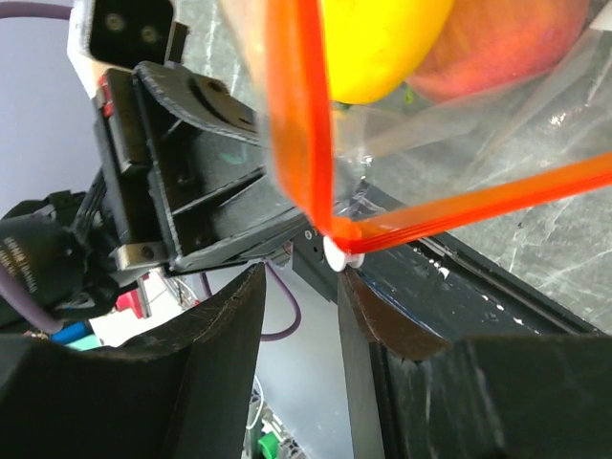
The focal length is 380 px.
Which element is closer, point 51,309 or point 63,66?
point 51,309

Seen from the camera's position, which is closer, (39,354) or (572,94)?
(39,354)

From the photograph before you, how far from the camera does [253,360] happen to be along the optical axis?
0.129 meters

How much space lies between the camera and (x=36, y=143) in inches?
19.83

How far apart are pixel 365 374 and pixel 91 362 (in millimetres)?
47

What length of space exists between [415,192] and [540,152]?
0.090 metres

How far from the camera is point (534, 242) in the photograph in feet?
0.731

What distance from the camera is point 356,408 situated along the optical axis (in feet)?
0.293

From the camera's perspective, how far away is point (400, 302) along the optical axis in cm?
32.6

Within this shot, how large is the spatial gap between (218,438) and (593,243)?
21.0 cm

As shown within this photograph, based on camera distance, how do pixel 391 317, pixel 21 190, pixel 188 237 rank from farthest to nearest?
pixel 21 190, pixel 188 237, pixel 391 317

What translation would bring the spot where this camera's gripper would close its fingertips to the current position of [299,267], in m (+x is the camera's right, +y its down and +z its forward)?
(-0.010, 0.027, 0.283)

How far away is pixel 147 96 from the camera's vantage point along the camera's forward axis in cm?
17.2

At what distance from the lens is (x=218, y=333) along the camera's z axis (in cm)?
8.3

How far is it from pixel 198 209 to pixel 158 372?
11.9 centimetres

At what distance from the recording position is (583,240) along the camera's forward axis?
20.2 cm

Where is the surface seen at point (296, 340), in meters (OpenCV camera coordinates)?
(-0.023, 0.153, 0.509)

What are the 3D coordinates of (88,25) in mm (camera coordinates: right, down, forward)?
(-109, -98, 180)

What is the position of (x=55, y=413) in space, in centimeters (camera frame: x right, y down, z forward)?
(-2.6, 1.9, 3.7)

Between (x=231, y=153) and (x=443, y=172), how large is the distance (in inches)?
6.20

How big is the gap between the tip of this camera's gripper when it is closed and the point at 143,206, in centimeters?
8.2

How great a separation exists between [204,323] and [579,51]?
0.671ft

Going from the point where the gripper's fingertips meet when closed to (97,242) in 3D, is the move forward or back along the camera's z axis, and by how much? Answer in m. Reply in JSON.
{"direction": "forward", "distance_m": 0.057}

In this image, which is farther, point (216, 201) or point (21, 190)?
point (21, 190)

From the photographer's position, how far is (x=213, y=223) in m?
0.166

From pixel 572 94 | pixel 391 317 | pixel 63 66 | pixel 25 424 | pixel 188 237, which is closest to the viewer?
pixel 25 424

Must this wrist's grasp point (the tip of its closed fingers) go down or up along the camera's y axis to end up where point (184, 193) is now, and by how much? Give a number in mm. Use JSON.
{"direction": "up", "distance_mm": 34}
